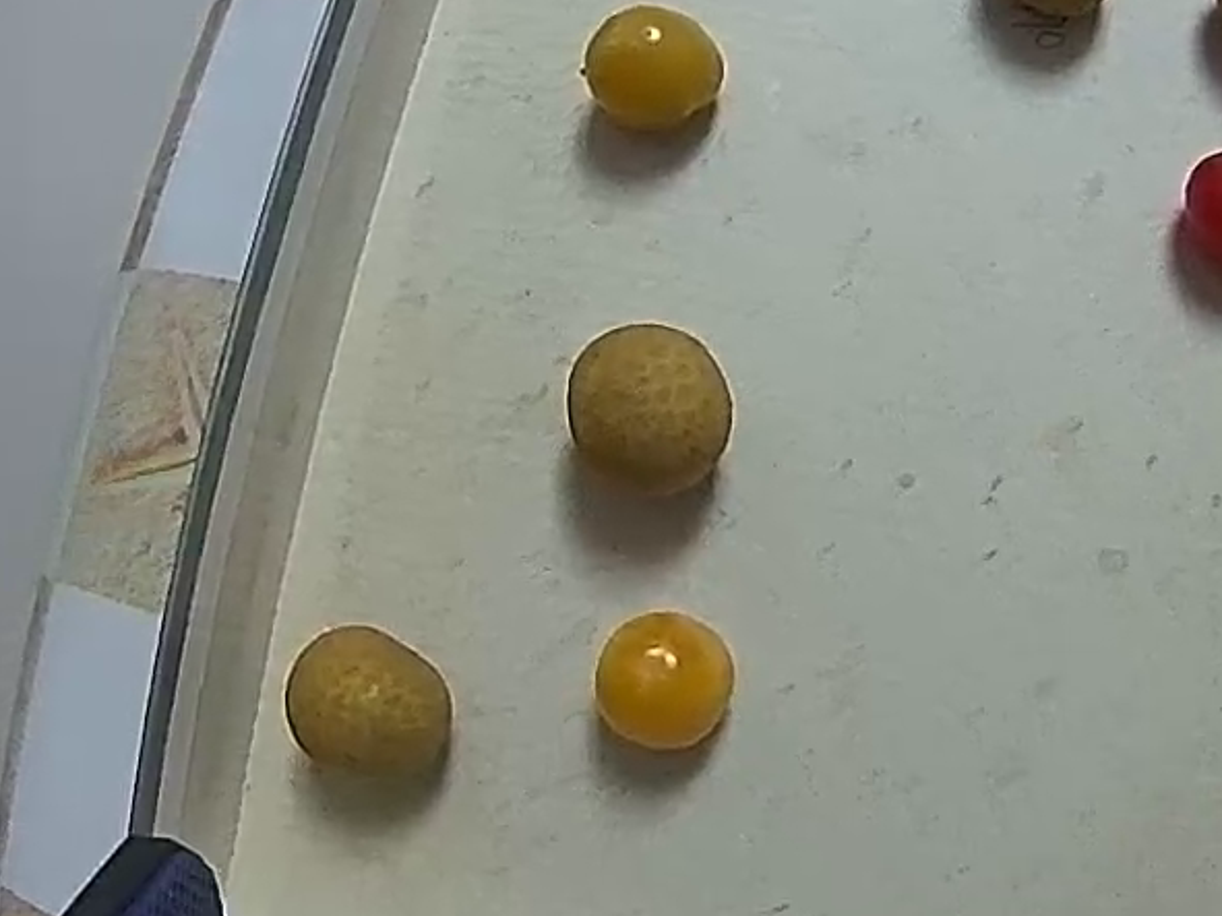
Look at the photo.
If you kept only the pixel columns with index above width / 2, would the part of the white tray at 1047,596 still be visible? yes
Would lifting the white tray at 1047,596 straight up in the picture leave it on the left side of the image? no
